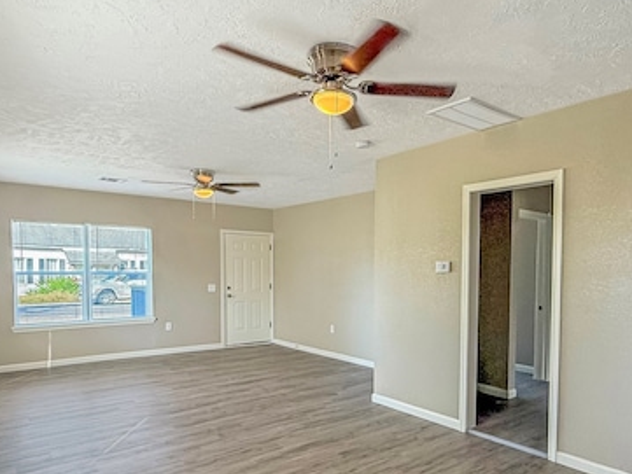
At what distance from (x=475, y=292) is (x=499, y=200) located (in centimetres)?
151

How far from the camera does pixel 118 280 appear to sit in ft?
24.2

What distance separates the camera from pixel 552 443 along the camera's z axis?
3.12m

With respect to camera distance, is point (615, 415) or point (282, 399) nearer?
point (615, 415)

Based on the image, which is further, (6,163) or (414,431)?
(6,163)

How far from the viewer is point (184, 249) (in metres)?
7.89

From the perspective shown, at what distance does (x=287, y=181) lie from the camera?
6.15 m

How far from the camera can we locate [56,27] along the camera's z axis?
8.08ft

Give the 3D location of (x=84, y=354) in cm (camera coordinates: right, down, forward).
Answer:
(-338, 178, 694)

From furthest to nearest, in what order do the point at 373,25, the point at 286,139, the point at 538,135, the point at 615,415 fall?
the point at 286,139 > the point at 538,135 > the point at 615,415 > the point at 373,25

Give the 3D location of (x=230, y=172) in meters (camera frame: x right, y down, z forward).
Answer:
(-0.99, -0.72, 5.72)

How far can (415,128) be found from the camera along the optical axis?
3.85m

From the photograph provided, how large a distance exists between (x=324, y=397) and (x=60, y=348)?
4.16 metres

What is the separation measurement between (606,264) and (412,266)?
70.3 inches

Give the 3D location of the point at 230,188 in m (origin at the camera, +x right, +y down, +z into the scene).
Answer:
(-1.05, -0.57, 6.06)

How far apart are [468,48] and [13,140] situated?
159 inches

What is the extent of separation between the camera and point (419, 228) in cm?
438

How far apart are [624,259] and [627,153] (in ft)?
2.28

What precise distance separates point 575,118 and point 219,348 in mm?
6500

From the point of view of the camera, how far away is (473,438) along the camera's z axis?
365cm

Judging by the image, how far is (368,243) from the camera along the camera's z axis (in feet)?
22.1

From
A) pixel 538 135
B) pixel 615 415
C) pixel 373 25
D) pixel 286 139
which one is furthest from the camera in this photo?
pixel 286 139

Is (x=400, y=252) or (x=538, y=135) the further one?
(x=400, y=252)
